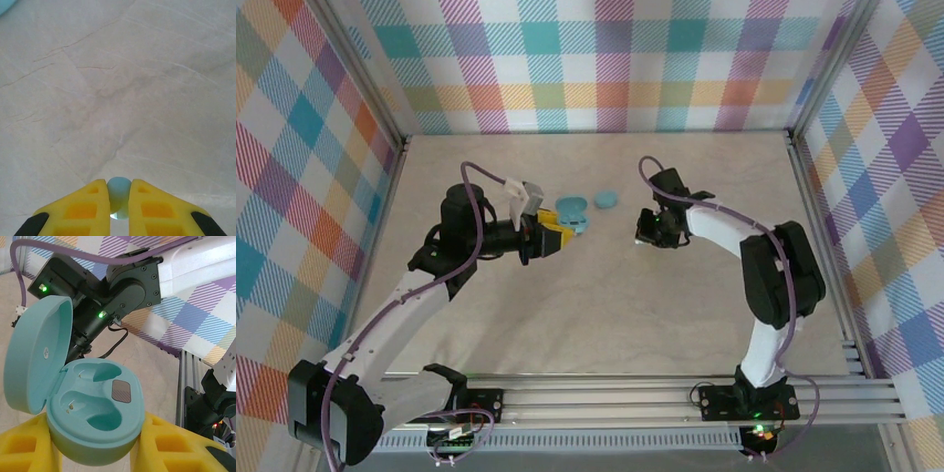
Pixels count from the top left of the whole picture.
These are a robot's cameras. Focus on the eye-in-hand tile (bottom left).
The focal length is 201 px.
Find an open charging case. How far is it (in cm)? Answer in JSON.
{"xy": [97, 406], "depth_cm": 8.3}
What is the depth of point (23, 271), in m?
0.837
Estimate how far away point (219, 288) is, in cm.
62.7
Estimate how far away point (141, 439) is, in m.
0.068
